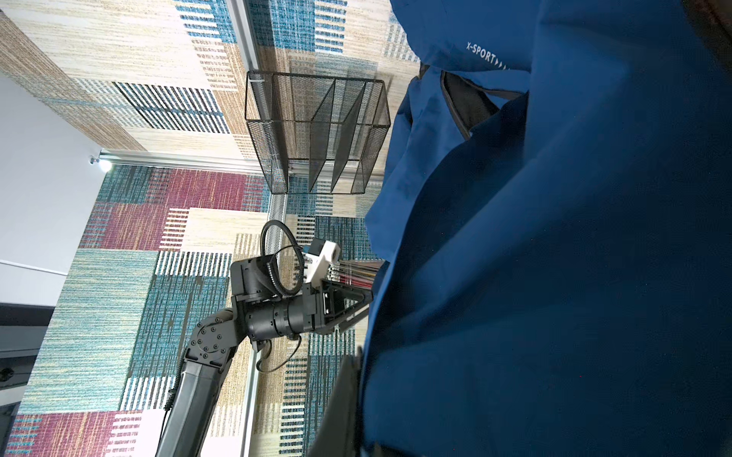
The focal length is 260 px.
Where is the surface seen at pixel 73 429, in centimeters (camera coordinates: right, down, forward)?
(-71.1, 47.0, 63.4)

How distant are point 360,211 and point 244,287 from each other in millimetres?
608

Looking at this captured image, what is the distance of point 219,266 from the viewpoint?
81.4 cm

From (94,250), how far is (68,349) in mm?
256

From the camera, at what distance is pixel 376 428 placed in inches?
2.57

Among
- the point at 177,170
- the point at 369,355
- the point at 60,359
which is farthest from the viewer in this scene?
the point at 177,170

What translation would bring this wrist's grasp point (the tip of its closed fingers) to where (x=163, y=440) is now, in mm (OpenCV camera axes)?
(-260, 215, 244)

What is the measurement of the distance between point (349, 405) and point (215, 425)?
0.85 m

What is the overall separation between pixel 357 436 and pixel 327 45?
649 millimetres

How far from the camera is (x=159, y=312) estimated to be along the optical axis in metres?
0.74

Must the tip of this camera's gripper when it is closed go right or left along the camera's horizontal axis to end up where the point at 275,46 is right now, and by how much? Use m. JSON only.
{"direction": "left", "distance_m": 0.185}

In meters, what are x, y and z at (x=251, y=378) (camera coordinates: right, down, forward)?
(-0.305, 0.394, 0.710)

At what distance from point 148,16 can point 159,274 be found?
61.9 centimetres

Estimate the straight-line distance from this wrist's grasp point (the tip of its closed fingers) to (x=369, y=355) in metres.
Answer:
0.01

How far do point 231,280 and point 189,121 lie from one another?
574 millimetres

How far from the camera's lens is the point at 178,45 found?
21.19 inches

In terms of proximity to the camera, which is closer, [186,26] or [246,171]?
[186,26]

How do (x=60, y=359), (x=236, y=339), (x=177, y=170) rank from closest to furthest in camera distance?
(x=236, y=339) → (x=60, y=359) → (x=177, y=170)

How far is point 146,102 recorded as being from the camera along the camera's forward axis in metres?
0.66

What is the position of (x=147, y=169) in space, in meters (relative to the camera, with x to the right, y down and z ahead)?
(-0.732, -0.180, 0.878)

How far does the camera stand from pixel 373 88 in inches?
24.74

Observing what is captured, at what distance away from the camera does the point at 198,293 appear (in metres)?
0.78

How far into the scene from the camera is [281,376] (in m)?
0.74

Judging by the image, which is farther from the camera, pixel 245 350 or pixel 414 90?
pixel 245 350

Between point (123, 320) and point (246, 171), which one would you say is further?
point (246, 171)

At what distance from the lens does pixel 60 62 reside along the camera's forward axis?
556 millimetres

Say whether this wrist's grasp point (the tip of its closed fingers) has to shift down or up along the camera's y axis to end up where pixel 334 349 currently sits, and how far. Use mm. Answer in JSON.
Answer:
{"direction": "down", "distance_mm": 304}
